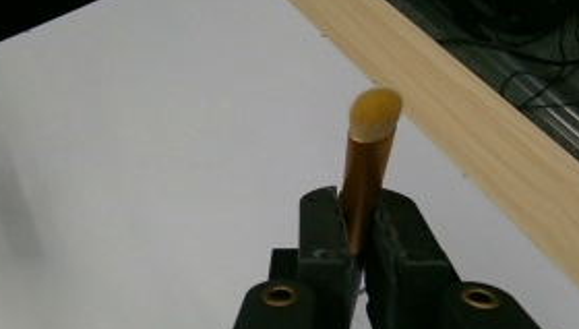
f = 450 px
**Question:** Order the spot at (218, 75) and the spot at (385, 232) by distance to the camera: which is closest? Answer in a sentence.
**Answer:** Measured from the camera, the closer of the spot at (218, 75) and the spot at (385, 232) is the spot at (385, 232).

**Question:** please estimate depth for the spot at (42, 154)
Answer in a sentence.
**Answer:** The image puts the spot at (42, 154) at a depth of 41.1 cm.

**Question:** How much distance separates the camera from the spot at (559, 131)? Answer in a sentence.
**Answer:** The camera's distance to the spot at (559, 131) comes out to 113.9 cm.

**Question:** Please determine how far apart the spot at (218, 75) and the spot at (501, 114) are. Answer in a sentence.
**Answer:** The real-world distance between the spot at (218, 75) and the spot at (501, 114) is approximately 26.6 cm.

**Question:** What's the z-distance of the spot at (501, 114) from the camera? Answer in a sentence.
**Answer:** The spot at (501, 114) sits 40.4 cm from the camera.

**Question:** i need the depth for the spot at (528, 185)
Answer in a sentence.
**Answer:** The spot at (528, 185) is at a depth of 36.3 cm.

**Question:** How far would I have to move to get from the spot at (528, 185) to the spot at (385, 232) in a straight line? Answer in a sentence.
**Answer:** The 3D distance between the spot at (528, 185) and the spot at (385, 232) comes to 32.9 cm.

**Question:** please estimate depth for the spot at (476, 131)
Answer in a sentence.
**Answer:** The spot at (476, 131) sits 39.7 cm from the camera.

